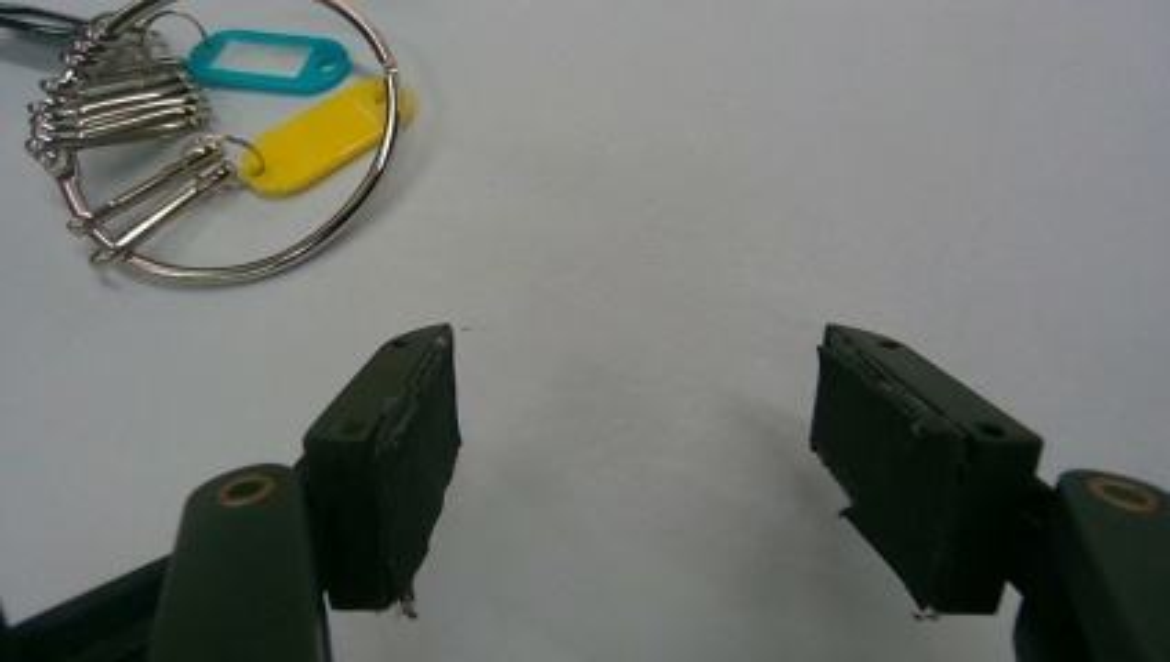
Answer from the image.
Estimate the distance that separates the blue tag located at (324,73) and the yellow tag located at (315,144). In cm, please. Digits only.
3.0
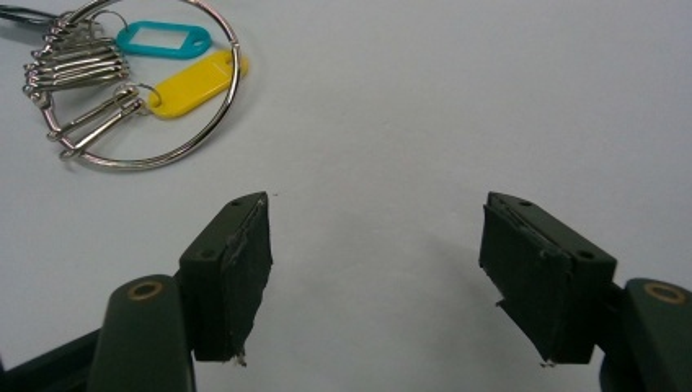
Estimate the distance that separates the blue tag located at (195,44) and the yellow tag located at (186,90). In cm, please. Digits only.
3.2
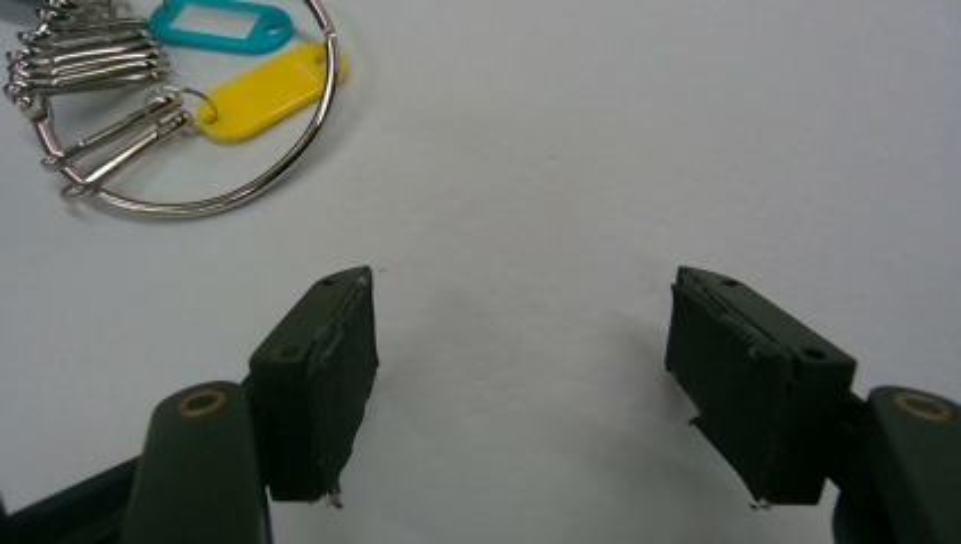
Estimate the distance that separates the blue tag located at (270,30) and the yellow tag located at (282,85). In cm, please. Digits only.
3.0
